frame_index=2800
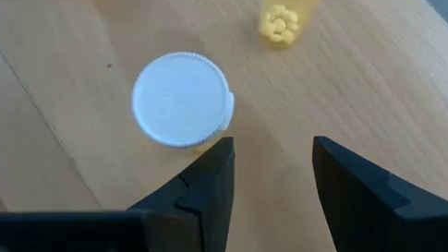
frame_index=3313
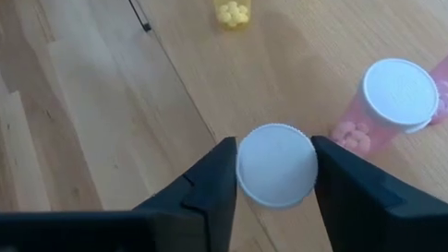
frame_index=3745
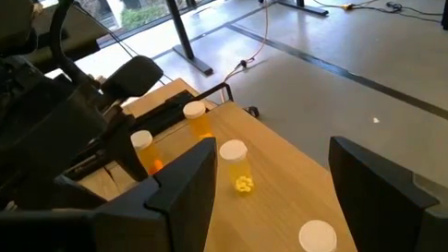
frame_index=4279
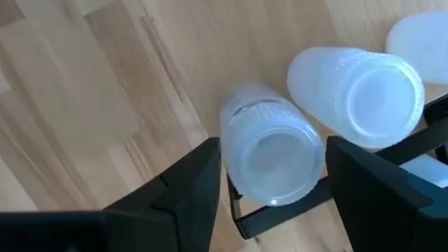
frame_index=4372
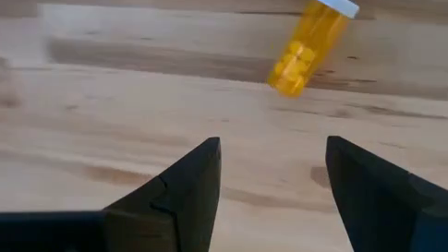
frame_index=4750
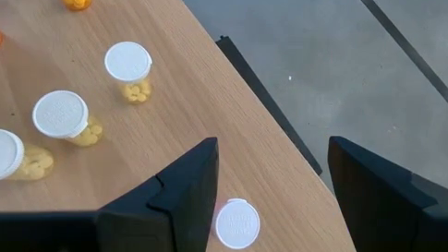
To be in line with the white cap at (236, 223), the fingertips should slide 2 cm to the left.
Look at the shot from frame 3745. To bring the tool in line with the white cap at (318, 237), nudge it right.
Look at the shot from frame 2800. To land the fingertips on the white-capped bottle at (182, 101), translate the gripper 3 cm to the left, 3 cm up and 2 cm back.
